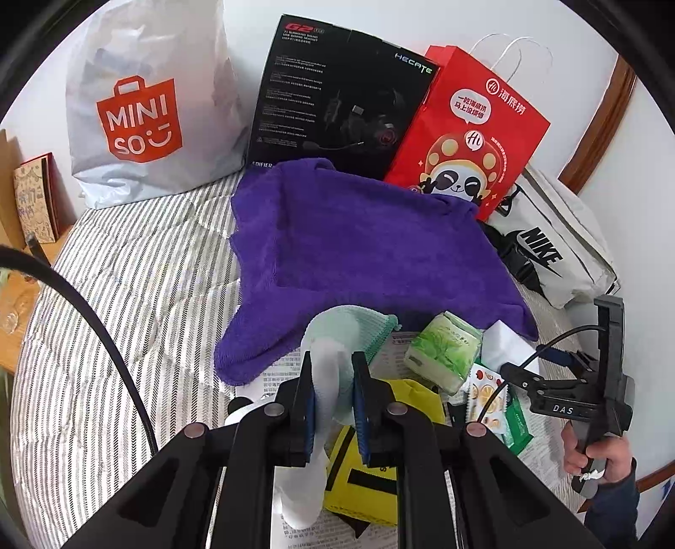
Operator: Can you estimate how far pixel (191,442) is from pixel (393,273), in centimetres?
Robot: 25.8 cm.
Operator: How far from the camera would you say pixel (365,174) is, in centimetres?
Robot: 35.7 cm.
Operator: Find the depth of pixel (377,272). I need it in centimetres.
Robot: 27.5 cm.
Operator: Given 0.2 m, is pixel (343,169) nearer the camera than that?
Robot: Nope.
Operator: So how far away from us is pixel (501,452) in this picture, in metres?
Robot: 0.050 m.
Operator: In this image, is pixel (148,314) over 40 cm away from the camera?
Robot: Nope.
